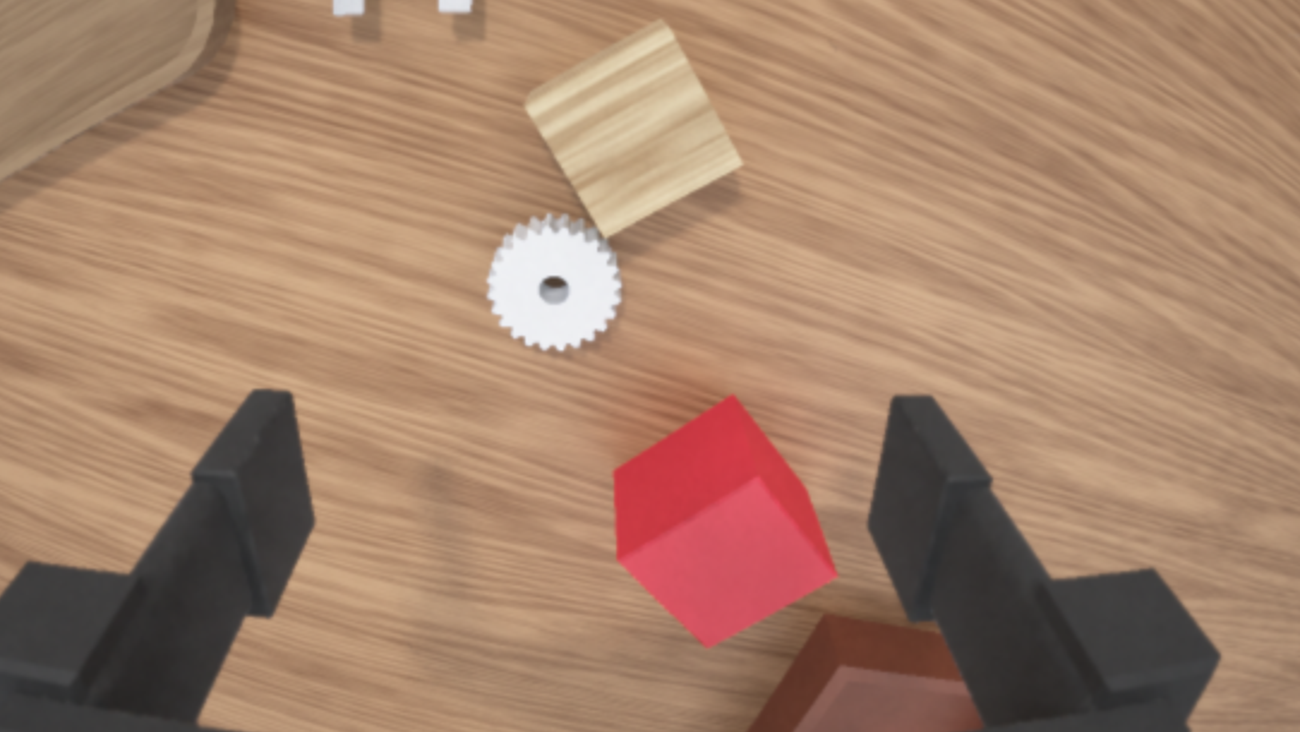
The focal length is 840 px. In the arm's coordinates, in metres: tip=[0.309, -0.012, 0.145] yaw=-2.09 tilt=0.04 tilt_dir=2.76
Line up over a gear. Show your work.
Gear: at (543, 301)
Spot straight below the gripper: (591, 296)
Error right in the picture ≈ -0.011 m
Error up in the picture ≈ -0.001 m
Picture right, in the arm's axes = (cos(yaw), sin(yaw)) = (cos(-2.09), sin(-2.09)) = (-0.496, -0.868)
Picture up, in the arm's axes = (-sin(yaw), cos(yaw)) = (0.868, -0.496)
Move = error right × picture right + error up × picture up = -0.011 × (-0.496, -0.868) + (-0.001) × (0.868, -0.496) = (0.005, 0.010) m
New position = tip + move = (0.309, -0.012) + (0.005, 0.010) = (0.314, -0.002) m
Distance to move = √(0.005² + 0.010²) = 0.011 m
Lined up before the move (within 0.02 m)? 0.011 < 0.02, so yes
